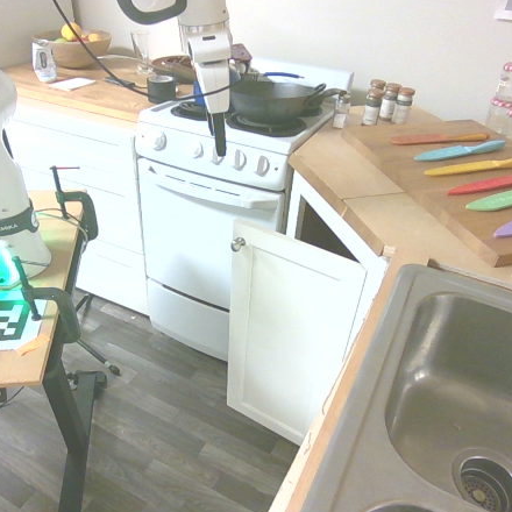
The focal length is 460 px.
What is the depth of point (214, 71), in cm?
74.5
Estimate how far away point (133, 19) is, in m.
0.73
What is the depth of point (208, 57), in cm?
73.4
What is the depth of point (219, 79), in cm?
75.0
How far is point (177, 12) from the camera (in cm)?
72.1
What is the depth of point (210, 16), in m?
0.74
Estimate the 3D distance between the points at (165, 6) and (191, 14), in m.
0.05
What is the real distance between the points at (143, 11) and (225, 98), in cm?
17.8
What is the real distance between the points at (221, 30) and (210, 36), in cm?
2.5
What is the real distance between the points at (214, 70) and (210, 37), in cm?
5.6
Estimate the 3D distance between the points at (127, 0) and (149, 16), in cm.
3.8
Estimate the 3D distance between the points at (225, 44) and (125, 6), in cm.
16.4
